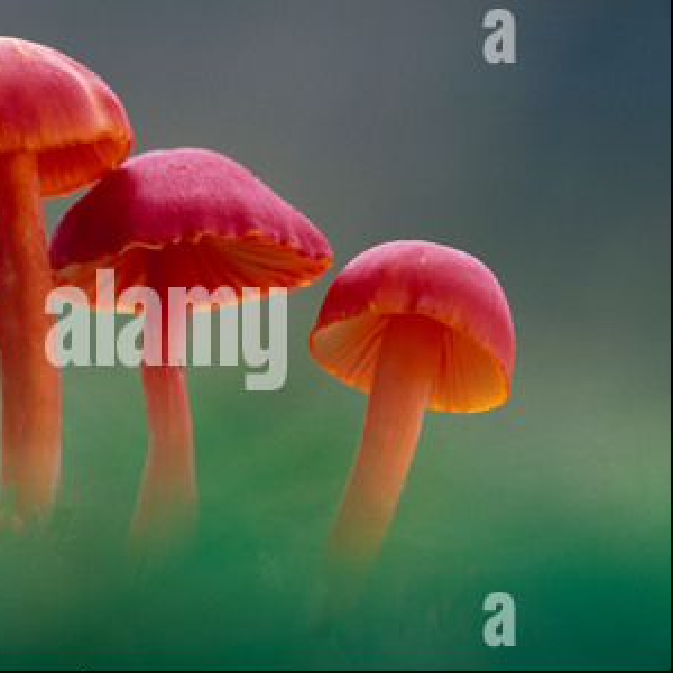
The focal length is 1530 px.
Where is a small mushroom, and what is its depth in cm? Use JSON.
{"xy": [10, 164], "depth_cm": 16.3}
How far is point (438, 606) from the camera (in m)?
0.141
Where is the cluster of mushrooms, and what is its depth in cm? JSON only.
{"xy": [140, 227], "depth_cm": 15.8}
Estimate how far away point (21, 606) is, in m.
0.136
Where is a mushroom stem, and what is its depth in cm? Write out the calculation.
Pixel: (21, 333)
Edges: (12, 153), (34, 512)
Span in the image = sqrt((34 - 12)^2 + (512 - 153)^2) = 360 px
Real span ≈ 3.8 cm
Distance = focal length * real span / span in the image = 1530 * 3.8 / 360 = 16.1 cm
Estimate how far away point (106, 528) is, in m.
0.147
